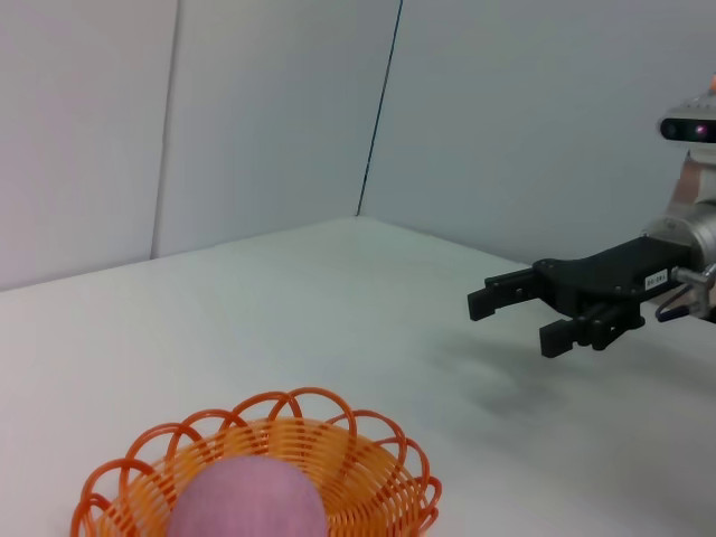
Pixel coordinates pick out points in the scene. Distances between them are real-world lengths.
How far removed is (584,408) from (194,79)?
15.89 inches

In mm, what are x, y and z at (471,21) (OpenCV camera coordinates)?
(139, -288, 790)

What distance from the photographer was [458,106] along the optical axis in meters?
0.820

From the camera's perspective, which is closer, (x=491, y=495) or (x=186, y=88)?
(x=491, y=495)

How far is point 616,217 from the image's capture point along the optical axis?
769 mm

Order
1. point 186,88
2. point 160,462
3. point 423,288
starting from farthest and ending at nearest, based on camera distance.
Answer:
point 423,288, point 186,88, point 160,462

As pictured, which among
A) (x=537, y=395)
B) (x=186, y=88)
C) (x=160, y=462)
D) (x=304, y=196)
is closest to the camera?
(x=160, y=462)

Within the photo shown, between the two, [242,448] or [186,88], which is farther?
[186,88]

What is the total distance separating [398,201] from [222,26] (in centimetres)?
36.9

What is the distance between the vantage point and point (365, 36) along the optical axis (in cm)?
77.2

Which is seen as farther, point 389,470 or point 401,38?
point 401,38

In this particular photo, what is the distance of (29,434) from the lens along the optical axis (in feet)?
1.139

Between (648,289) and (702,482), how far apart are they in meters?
0.122

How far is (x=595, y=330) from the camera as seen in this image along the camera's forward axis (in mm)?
407

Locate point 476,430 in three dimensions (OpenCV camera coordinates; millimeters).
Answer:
(79, 100, 430)

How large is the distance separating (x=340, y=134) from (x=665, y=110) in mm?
349

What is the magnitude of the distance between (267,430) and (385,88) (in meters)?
0.611

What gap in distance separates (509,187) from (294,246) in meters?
0.274

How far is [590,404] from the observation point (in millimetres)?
495

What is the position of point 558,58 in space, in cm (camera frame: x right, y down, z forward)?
(22.9, -23.4, 75.5)

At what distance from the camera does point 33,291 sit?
507 mm

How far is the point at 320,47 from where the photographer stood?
707mm

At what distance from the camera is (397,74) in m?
0.845
